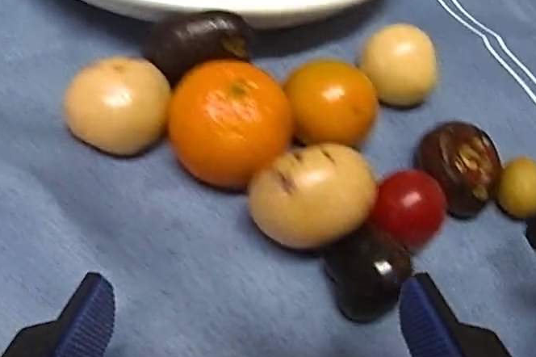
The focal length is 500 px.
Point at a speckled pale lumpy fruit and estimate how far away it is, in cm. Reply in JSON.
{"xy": [309, 193], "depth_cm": 14.9}
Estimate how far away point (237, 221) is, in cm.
18.0
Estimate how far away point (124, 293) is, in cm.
15.4
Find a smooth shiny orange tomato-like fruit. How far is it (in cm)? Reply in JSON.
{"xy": [331, 101], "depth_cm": 18.8}
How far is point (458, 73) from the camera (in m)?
0.255
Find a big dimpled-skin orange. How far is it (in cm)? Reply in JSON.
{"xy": [231, 120], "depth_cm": 16.7}
